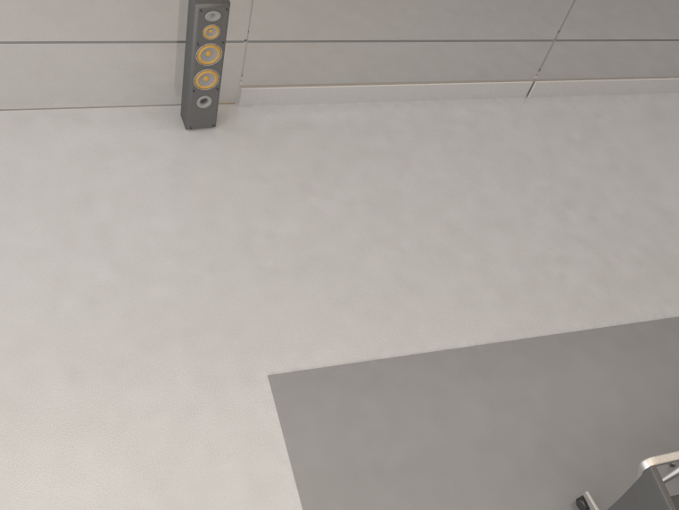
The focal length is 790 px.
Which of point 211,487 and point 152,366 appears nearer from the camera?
point 211,487

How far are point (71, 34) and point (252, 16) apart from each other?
0.81 m

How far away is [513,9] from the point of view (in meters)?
4.08

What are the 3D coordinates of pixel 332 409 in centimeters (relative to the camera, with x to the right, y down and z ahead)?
(-3, 60, 307)

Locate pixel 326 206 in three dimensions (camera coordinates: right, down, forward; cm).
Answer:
(-6, -23, 375)

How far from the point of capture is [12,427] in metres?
2.76

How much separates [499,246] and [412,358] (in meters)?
0.85

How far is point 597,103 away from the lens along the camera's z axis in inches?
187

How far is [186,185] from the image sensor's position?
3648 millimetres

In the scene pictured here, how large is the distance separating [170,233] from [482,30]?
1947mm

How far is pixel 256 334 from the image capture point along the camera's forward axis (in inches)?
127

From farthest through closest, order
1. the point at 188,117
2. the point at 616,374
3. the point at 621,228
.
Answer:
the point at 621,228
the point at 188,117
the point at 616,374

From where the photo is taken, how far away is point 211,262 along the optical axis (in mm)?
3398

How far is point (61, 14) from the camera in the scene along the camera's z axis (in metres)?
3.40

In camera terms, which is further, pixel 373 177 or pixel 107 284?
pixel 373 177

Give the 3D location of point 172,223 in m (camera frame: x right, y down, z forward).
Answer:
(-0.74, -0.14, 3.49)

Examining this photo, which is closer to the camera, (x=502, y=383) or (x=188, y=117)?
(x=502, y=383)

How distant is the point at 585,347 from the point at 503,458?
2.44 feet

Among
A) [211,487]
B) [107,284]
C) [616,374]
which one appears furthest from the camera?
[616,374]

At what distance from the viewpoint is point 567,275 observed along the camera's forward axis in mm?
3801

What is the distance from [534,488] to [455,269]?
107cm

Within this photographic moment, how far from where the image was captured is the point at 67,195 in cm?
346

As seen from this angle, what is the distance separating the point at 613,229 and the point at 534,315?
810 millimetres
